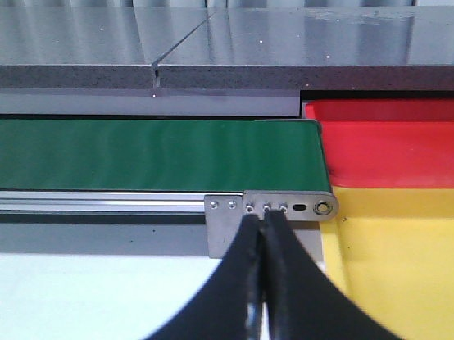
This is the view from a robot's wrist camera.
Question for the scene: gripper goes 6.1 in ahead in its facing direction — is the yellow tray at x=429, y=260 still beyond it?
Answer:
Yes.
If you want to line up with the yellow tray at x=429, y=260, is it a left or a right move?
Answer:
Right.
